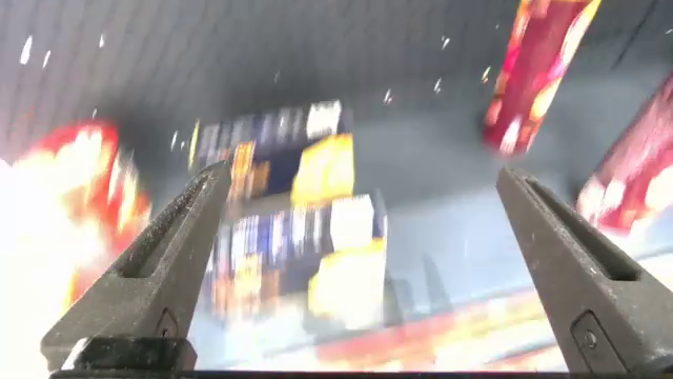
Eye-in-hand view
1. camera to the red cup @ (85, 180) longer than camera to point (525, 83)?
No.
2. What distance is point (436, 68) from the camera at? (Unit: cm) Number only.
45.7
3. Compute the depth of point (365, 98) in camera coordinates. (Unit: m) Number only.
0.462
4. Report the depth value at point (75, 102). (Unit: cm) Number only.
37.3
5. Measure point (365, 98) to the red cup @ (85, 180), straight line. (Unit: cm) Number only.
32.9
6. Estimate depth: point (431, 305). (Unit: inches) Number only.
12.5
